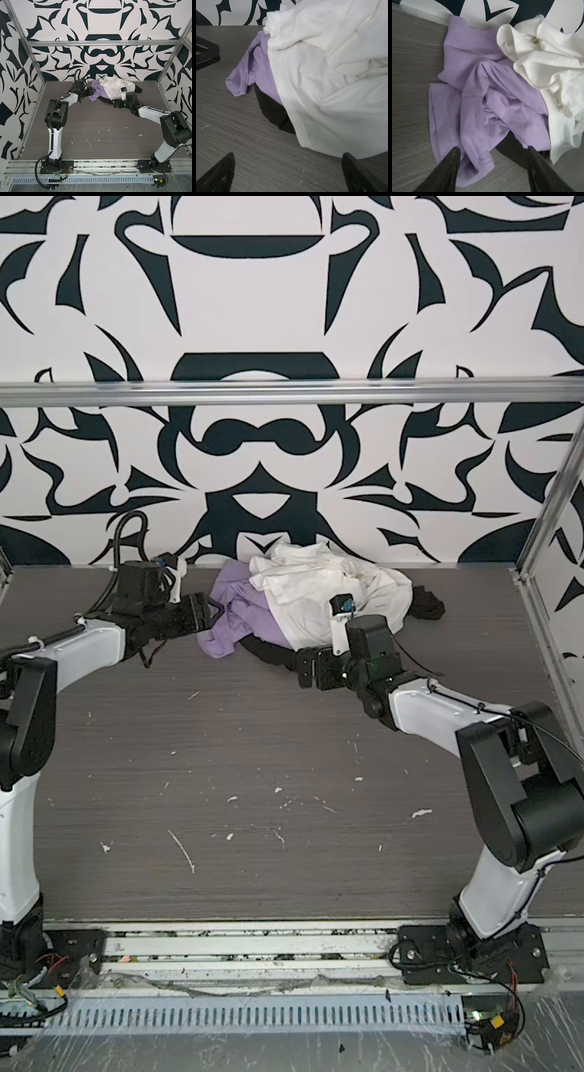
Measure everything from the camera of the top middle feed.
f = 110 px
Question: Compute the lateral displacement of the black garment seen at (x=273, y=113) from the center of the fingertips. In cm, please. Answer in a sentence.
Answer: Centering the tool tip on the black garment seen at (x=273, y=113) calls for a sideways translation of 3.0 centimetres left.

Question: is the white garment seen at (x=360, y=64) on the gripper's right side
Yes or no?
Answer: yes

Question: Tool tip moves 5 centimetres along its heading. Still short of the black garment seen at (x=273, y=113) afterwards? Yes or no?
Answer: yes

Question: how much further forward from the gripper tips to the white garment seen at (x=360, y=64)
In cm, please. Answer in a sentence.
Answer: The gripper's remaining advance to be level with the white garment seen at (x=360, y=64) is 5.2 centimetres.

